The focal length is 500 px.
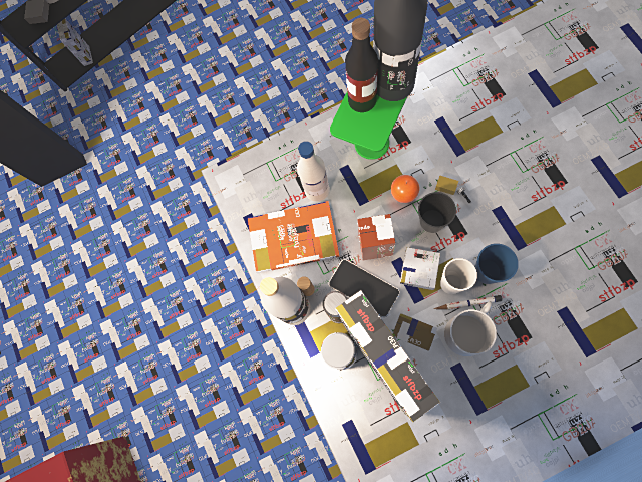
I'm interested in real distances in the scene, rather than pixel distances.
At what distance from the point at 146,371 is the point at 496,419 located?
1.198 m

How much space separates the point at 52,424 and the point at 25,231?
728 millimetres

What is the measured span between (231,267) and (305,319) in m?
0.746

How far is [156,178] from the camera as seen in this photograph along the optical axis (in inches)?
75.61

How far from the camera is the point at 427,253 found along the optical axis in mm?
1110

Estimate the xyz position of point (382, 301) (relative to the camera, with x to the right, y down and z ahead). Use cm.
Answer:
(13.8, 13.5, 111.0)

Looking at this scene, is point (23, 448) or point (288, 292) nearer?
point (288, 292)

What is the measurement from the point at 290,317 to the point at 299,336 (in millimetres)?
139

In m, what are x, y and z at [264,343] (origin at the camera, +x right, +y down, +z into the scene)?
(-0.196, 0.355, 1.719)

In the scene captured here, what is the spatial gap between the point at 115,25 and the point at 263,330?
145.3 centimetres

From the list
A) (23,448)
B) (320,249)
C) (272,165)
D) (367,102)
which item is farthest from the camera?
(23,448)

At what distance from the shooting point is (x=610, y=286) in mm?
1081

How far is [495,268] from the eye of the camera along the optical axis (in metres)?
1.110

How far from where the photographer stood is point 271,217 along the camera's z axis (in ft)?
3.862

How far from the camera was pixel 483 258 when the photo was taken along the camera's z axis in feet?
3.612

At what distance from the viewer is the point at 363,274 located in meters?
1.129

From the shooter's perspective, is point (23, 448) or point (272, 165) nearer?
point (272, 165)

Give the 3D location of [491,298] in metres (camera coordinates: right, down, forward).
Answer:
(0.371, 0.126, 1.084)

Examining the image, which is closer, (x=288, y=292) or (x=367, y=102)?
(x=288, y=292)

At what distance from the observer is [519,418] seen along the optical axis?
3.380 feet

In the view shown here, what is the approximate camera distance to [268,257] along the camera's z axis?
1.152 meters

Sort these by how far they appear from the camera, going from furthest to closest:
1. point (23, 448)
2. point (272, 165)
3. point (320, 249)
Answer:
point (23, 448) → point (272, 165) → point (320, 249)

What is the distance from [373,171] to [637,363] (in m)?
0.699
